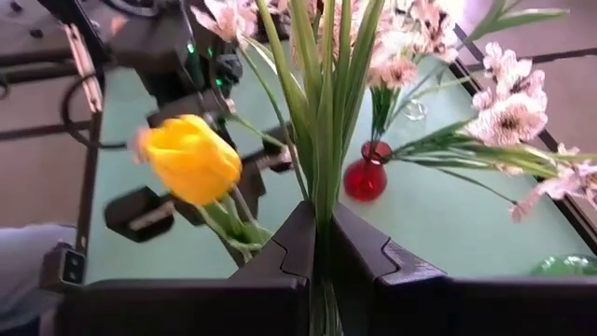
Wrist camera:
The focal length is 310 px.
Prompt: If the red vase near x=366, y=178 should be pushed toward the green vase near x=573, y=265, do the fingers go on its right or left side in the camera image?
Response: left

Prompt: In the camera's view, which way would the green vase near x=573, y=265 need to slide to line up with the red vase near x=366, y=178: left or right?
Response: left

Prompt: If a gradient fades the image to black at its bottom edge, which of the red vase near x=366, y=178 or the green vase near x=573, y=265 would be dimmed more?
Response: the green vase

